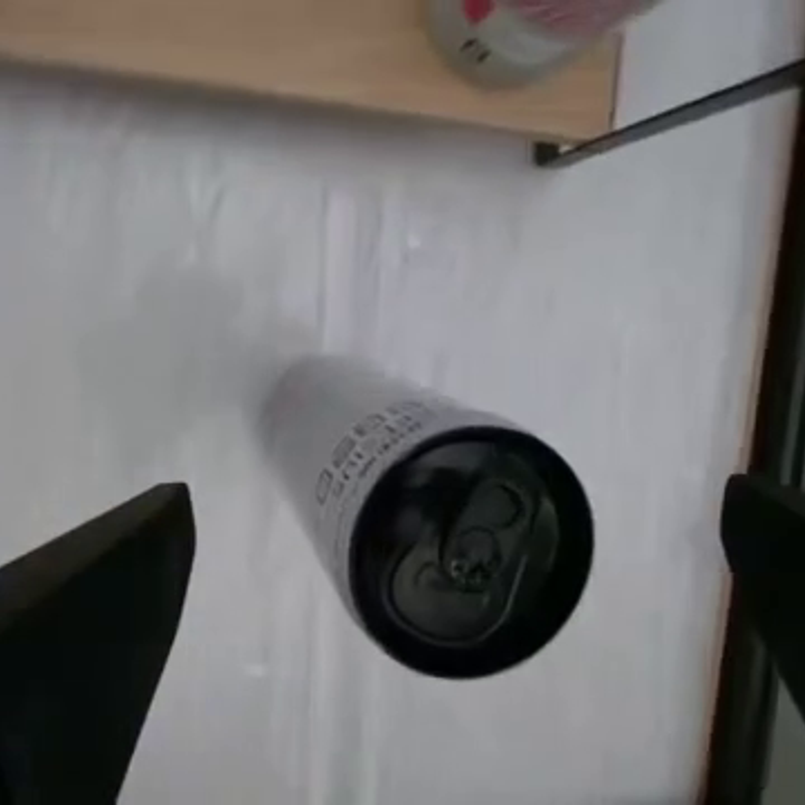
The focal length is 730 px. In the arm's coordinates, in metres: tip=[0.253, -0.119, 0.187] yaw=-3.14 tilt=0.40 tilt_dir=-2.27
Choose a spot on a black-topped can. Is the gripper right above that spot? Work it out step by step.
Black-topped can: pixel (441, 502)
Where the gripper would land: (387, 486)
Offset right in the picture ~ 0.011 m
Offset up in the picture ~ -0.003 m
Picture right, in the arm's axes = (cos(yaw), sin(yaw)) = (cos(-3.14), sin(-3.14)) = (-1.000, -0.002)
Picture up, in the arm's axes = (-sin(yaw), cos(yaw)) = (0.002, -1.000)
Move = offset right * picture right + offset up * picture up = 0.011 * (-1.000, -0.002) + (-0.003) * (0.002, -1.000) = (-0.011, 0.003) m
Goal = tip + move = (0.253, -0.119) + (-0.011, 0.003) = (0.242, -0.116) m
Distance to move = sqrt((-0.011)**2 + 0.003**2) = 0.011 m
Lined up (within 0.02 m)? 0.011 < 0.02, so yes
